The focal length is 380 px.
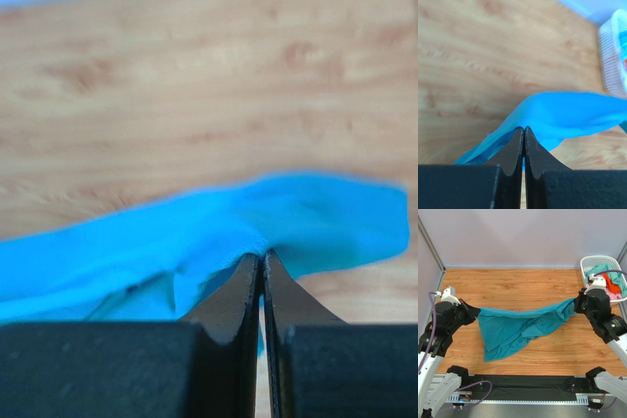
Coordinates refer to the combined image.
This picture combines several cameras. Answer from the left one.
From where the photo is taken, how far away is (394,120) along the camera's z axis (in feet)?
1.33

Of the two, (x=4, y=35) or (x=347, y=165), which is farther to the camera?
(x=4, y=35)

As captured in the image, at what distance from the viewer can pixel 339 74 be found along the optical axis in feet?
1.46

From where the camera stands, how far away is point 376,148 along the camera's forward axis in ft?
1.33

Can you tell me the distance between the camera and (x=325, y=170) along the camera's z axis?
419 millimetres

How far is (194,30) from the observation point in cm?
53.7

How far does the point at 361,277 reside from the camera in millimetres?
378

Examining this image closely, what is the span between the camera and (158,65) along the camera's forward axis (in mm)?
542

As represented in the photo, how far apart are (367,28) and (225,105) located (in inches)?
8.06

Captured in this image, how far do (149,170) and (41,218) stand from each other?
0.16 m

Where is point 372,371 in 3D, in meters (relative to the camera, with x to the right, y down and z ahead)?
(0.014, 0.014, 0.029)

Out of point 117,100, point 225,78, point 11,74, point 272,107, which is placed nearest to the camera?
point 272,107

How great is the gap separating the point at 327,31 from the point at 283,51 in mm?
62

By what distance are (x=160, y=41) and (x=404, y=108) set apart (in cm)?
35.2

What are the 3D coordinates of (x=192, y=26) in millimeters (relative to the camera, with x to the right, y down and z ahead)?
(-22, -261, 540)

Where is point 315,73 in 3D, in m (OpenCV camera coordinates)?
(0.134, -0.171, 0.456)

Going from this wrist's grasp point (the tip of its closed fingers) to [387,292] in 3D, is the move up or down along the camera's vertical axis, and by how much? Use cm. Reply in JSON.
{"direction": "down", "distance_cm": 7.1}

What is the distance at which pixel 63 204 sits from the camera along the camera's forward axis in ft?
1.75

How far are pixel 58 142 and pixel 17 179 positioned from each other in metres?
0.08

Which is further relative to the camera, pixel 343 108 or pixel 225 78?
pixel 225 78

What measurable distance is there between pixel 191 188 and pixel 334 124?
0.19 metres

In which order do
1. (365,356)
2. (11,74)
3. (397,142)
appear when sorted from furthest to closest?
(11,74) > (397,142) > (365,356)

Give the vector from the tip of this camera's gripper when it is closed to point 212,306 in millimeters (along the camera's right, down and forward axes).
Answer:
(-21, 6, -60)

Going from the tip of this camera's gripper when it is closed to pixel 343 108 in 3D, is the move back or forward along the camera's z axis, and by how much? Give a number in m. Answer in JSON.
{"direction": "forward", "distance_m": 0.283}

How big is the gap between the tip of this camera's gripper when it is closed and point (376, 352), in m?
0.12

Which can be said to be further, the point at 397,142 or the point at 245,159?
the point at 245,159

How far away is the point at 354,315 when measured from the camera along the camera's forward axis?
371 millimetres
